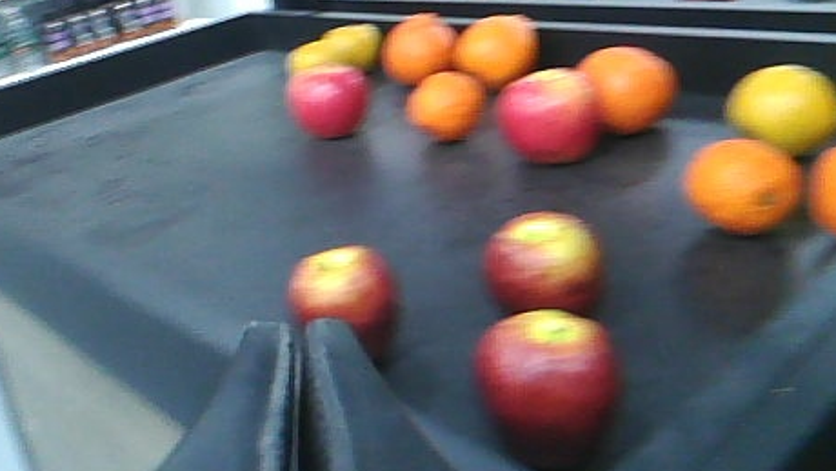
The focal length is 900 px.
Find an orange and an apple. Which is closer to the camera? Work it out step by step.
Orange: pixel (740, 182), depth ~ 67.9 cm
Apple: pixel (546, 366), depth ~ 47.6 cm
Depths: 47.6 < 67.9
Closer: apple
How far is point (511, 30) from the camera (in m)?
1.124
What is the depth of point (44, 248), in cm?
76.0
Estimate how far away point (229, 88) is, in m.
1.414
